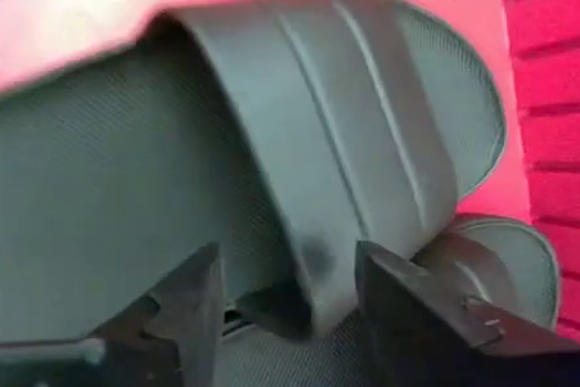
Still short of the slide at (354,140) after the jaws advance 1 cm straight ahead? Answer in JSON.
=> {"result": true}
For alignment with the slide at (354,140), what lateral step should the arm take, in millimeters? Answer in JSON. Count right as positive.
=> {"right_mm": 21}
